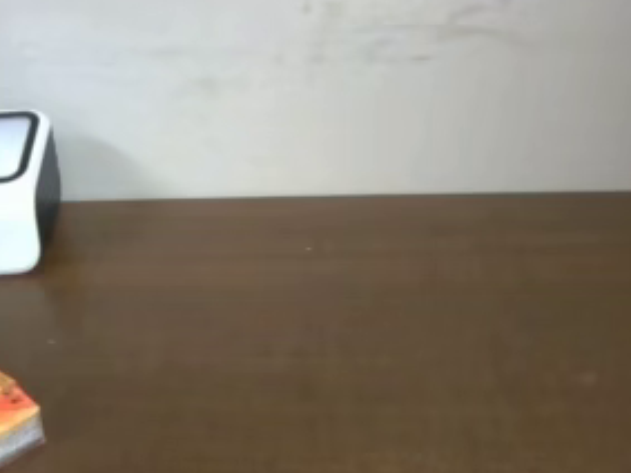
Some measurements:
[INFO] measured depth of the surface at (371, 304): 47.2cm
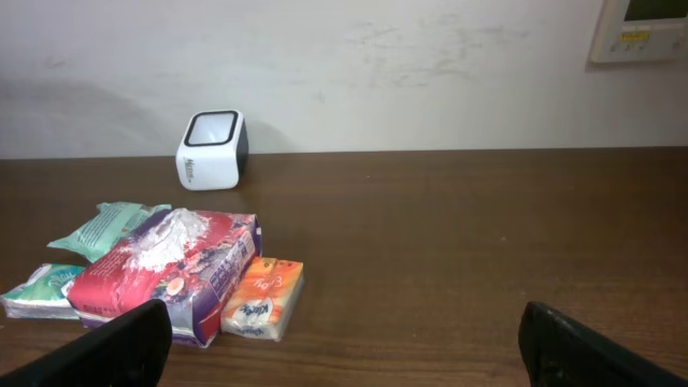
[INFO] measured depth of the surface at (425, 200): 47.4cm
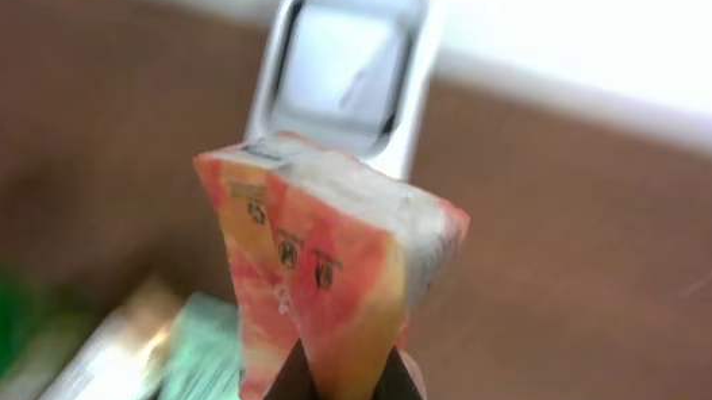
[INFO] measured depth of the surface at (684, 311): 26.8cm
